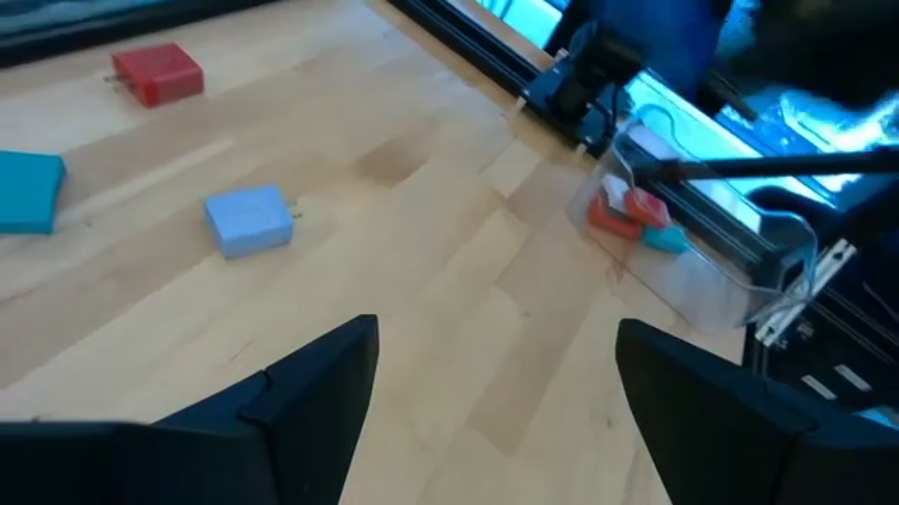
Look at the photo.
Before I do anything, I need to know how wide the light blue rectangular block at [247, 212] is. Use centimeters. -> About 5.8 cm
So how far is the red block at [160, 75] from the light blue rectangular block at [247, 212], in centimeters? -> About 16.6 cm
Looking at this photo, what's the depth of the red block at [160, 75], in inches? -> About 15.7 in
